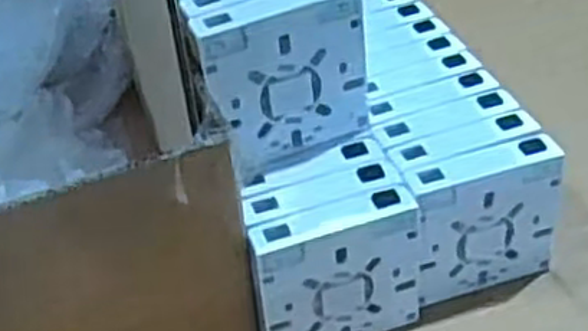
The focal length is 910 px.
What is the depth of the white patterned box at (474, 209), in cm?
50.0
